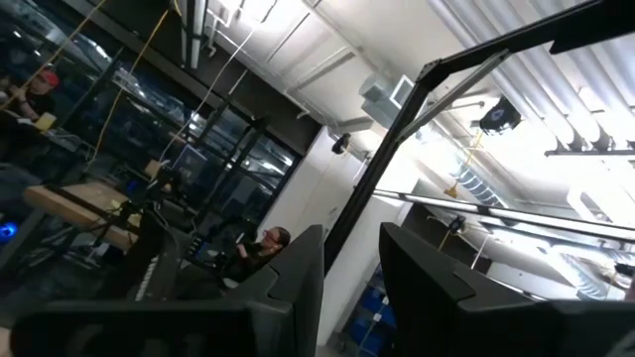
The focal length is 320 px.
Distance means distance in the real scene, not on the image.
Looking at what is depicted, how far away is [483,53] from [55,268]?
2.304 meters

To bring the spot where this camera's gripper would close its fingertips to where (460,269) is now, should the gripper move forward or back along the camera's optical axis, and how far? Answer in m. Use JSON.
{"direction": "back", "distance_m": 0.039}

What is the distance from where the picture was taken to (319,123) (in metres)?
4.838

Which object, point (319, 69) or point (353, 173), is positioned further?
point (353, 173)

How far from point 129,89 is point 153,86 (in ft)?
0.878

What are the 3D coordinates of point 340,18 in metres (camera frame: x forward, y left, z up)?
(2.762, -0.177, 1.413)

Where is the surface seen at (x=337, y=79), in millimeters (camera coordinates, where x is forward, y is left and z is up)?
(3619, -197, 1150)

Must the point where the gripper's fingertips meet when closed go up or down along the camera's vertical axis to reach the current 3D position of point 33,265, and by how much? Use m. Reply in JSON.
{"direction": "down", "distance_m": 0.438}

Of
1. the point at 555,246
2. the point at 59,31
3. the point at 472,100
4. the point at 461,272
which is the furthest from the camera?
the point at 59,31

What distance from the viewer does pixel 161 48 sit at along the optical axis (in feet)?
13.293

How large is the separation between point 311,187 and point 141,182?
222.9 cm

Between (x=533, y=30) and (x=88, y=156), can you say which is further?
(x=88, y=156)

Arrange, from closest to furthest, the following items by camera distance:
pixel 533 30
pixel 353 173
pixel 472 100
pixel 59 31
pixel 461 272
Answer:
1. pixel 461 272
2. pixel 533 30
3. pixel 472 100
4. pixel 59 31
5. pixel 353 173

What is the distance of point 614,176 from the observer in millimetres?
2069

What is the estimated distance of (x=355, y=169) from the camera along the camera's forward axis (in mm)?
5033

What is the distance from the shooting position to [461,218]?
14.824ft

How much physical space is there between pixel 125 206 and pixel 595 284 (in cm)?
443.8

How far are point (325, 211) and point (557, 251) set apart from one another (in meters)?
2.810

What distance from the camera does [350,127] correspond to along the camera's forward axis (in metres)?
4.215

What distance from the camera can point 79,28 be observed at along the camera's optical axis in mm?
3685

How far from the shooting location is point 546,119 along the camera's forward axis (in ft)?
6.646

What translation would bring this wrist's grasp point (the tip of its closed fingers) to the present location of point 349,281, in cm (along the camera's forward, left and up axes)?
(447.9, -41.0, -140.1)

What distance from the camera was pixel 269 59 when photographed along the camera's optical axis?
409.3cm

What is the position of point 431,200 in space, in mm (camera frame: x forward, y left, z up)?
(3742, -1291, -222)

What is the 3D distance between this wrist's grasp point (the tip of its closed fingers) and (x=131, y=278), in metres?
0.595

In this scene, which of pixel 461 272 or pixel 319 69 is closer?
pixel 461 272

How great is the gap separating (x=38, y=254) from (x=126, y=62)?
291.0 cm
